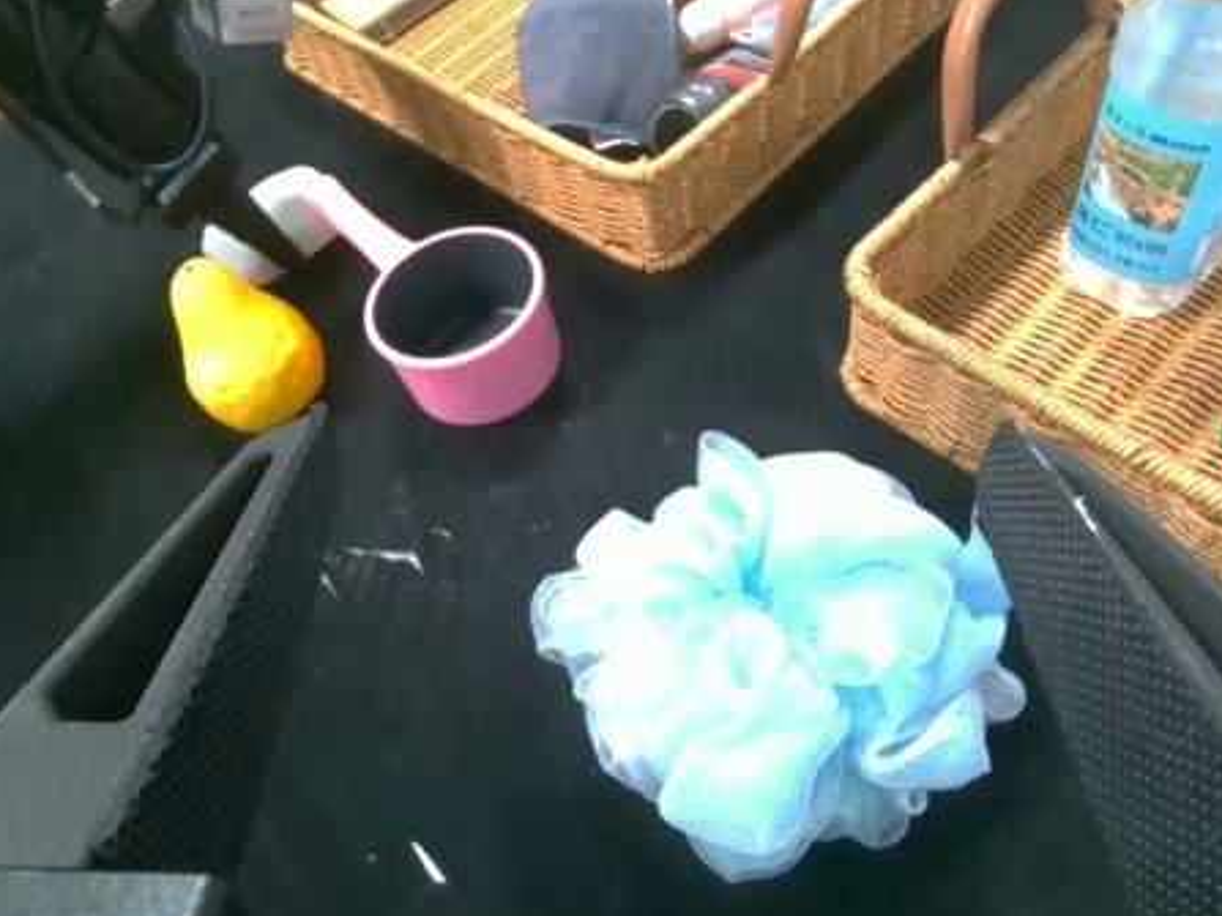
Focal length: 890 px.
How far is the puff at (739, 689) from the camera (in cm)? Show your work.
True size ≈ 12.8 cm
Opposite edges: (625, 782), (944, 524)
Apparent size = √((944 - 625)² + (782 - 524)²) = 410 px
Distance from the camera = focal length × true size / apparent size = 890 × 12.8 / 410 = 27.8 cm
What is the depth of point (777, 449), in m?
0.401
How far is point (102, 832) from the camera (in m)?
0.069
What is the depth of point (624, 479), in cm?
41.1
